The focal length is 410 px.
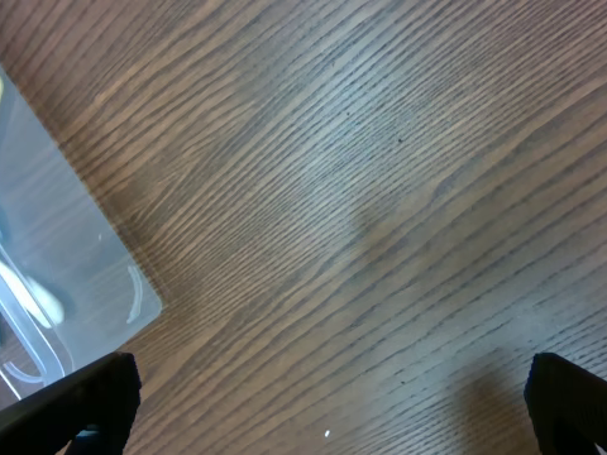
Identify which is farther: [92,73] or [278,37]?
[92,73]

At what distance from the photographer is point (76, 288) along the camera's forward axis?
296 mm

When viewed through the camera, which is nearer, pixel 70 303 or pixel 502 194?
pixel 502 194

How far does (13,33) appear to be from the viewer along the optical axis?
27.5 centimetres

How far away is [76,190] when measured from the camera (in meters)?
0.28

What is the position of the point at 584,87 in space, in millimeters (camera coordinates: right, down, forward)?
(138, -68, 191)

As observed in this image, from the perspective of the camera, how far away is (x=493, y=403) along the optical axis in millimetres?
229

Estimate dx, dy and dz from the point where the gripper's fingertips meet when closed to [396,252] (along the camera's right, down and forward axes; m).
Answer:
(0.048, -0.021, 0.135)

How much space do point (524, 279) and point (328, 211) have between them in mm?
113

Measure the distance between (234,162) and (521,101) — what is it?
0.526 ft

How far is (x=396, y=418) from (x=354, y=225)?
0.12 metres

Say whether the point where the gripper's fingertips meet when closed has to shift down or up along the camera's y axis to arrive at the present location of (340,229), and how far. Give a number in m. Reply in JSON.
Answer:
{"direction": "up", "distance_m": 0.033}

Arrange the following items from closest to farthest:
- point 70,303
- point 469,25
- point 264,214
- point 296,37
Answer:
1. point 469,25
2. point 296,37
3. point 264,214
4. point 70,303

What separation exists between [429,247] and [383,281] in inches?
1.28

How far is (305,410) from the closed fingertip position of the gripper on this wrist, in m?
0.19

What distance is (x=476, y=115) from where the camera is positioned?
0.679ft

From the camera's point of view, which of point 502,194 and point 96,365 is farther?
point 502,194

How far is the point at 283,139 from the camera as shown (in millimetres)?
237

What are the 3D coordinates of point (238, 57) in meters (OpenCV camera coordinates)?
(-0.037, -0.098, 0.237)

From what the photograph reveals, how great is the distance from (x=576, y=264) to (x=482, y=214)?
0.05m

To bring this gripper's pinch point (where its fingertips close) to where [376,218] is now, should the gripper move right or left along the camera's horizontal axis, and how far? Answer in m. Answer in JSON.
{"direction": "right", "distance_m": 0.036}

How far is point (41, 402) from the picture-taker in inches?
2.78

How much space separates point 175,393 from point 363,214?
183mm

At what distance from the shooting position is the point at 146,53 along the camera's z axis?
0.25 m

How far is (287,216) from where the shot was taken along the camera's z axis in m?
0.24

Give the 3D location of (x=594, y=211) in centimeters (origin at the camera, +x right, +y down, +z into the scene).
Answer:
(14.8, -0.8, 19.9)

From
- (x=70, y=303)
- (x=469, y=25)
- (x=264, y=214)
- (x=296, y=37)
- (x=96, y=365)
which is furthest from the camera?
(x=70, y=303)
